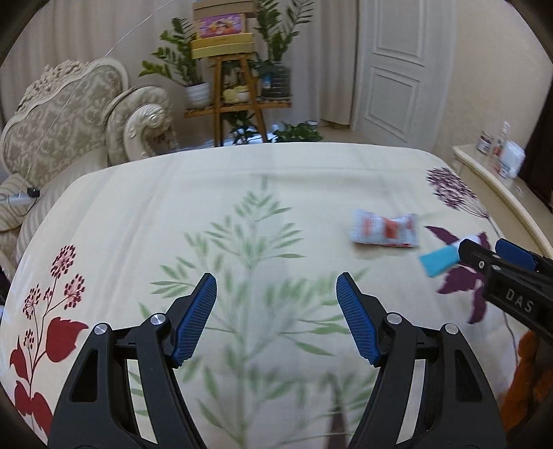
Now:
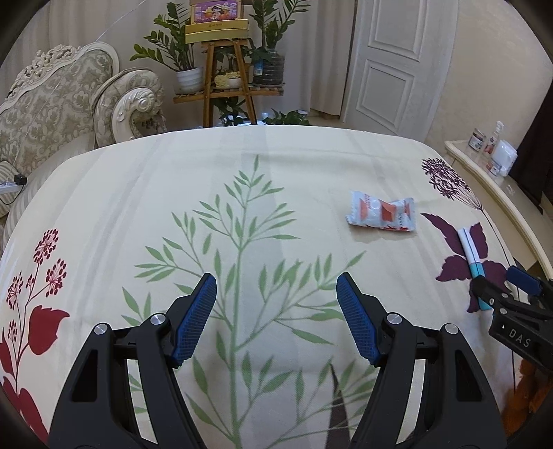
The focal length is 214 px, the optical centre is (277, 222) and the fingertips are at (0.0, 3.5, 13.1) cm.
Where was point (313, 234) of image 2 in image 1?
[318, 252]
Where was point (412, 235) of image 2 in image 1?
[415, 250]
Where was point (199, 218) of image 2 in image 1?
[211, 238]
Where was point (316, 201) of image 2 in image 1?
[322, 220]
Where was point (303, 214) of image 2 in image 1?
[309, 233]
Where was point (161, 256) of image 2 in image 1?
[176, 274]
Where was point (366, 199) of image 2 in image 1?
[369, 217]
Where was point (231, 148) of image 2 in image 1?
[239, 169]
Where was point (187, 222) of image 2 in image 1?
[200, 242]
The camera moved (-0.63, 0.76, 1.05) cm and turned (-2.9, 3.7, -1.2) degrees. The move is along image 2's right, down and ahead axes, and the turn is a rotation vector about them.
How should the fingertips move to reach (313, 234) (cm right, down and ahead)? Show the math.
Same point in image 1: (318, 252)
Lens distortion: small
With the camera's turn undone = (318, 252) rotated by (2.9, -3.7, 1.2) degrees = (303, 241)
Parallax in x = 303 - 313 = -10 px
Pixels from centre = 303 - 277 = 26 px
Depth = (focal length * move right - pixels from centre * move ahead) / parallax = (214 * (-0.63) - 26 * 1.05) / (-10) = (-134.82 - 27.3) / (-10) = -162.12 / (-10) = 16.2 cm
Right of the camera = (x - centre x) * depth / focal length = (313 - 277) * 16.2 / 214 = 2.7 cm
Down from the camera = (y - centre y) * depth / focal length = (234 - 222) * 16.2 / 214 = 0.9 cm
Offset = (right, down, depth) - fingertips = (2.7, 0.9, 16.2) - (0.0, 3.5, 13.1) = (2.7, -2.6, 3.1) cm
Between the fingers? no
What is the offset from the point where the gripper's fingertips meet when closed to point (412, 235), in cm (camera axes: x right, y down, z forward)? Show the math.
Same point in image 1: (415, 250)
Lens distortion: too large to triangulate
Estimated depth ≈ 17.0 cm
Right of the camera ≈ 12.6 cm
Down from the camera ≈ 1.2 cm
Offset = (right, down, depth) - fingertips = (12.6, 1.2, 17.0) - (0.0, 3.5, 13.1) = (12.6, -2.3, 3.9) cm
Between the fingers? no
